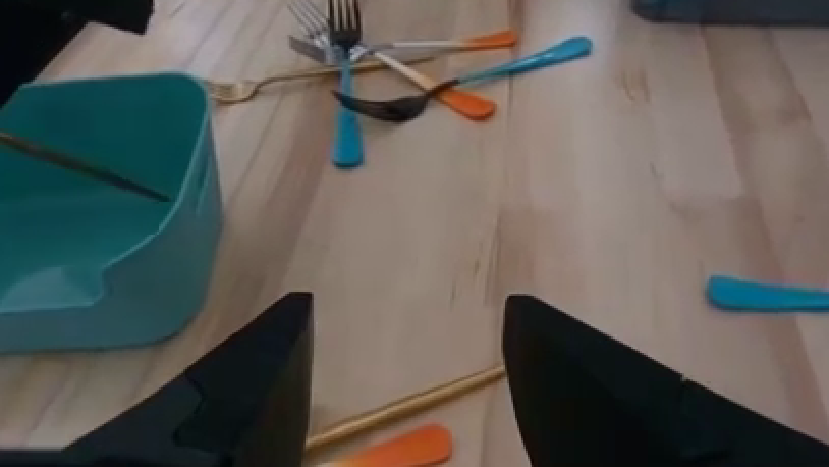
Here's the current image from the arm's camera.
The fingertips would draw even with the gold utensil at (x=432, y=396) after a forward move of 15.2 cm.
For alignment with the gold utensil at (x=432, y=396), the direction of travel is right.
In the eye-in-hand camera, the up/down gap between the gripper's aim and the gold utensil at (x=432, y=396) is 12.0 cm down.
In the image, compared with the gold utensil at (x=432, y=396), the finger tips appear higher.
